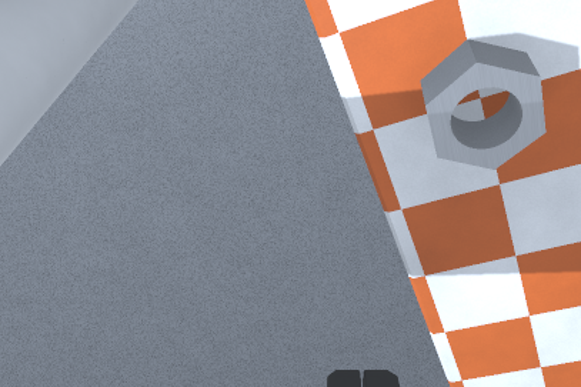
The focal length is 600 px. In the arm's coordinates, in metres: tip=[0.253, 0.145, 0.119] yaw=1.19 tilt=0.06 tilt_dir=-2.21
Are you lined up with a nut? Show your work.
Nut: pixel (496, 129)
Spot straight below the gripper: (356, 81)
Offset right in the picture ≈ 0.053 m
Offset up in the picture ≈ -0.013 m
Picture right, in the arm's axes = (cos(yaw), sin(yaw)) = (cos(1.19), sin(1.19)) = (0.372, 0.928)
Picture up, in the arm's axes = (-sin(yaw), cos(yaw)) = (-0.928, 0.372)
Move = offset right × picture right + offset up × picture up = 0.053 × (0.372, 0.928) + (-0.013) × (-0.928, 0.372) = (0.032, 0.044) m
Goal = tip + move = (0.253, 0.145) + (0.032, 0.044) = (0.285, 0.189) m
Distance to move = √(0.032² + 0.044²) = 0.054 m
Lined up (within 0.02 m)? 0.054 ≥ 0.02, so no
